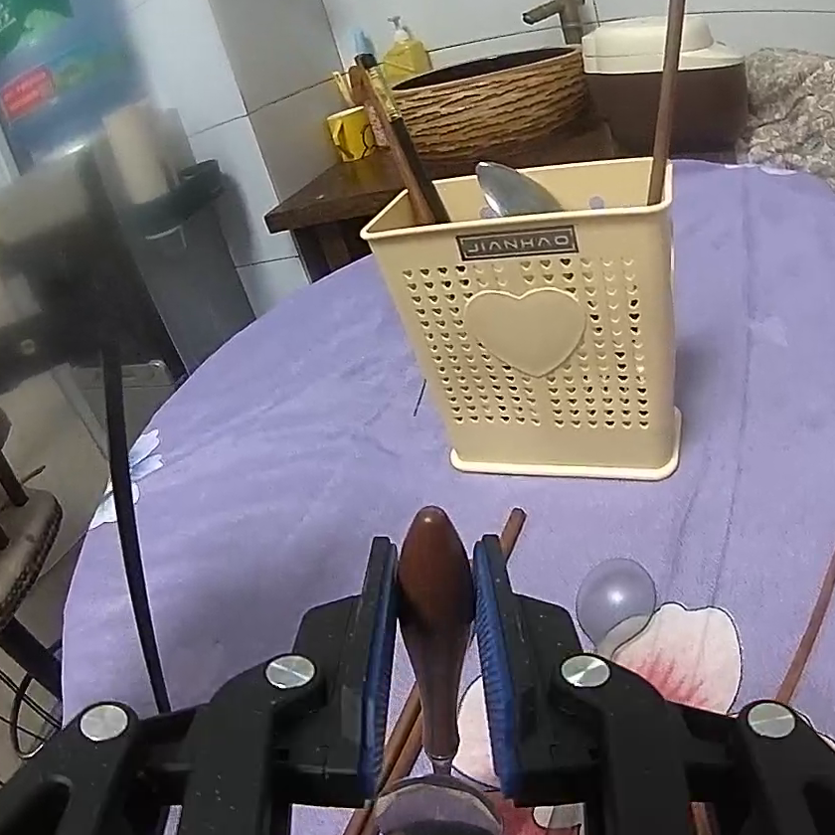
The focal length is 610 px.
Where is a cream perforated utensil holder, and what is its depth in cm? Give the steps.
Position in the image: (559, 345)
Endpoints: (403, 326), (673, 318)
Span in pixels = sqrt((673 - 403)^2 + (326 - 318)^2) = 270 px
Real span ≈ 13.0 cm
Depth = focal length * real span / span in pixels = 610 * 13.0 / 270 = 29.4 cm
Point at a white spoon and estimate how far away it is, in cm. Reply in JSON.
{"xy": [617, 594], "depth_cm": 24.4}
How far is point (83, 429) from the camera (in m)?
1.20
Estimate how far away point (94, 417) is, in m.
1.23
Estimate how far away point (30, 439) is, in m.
1.06
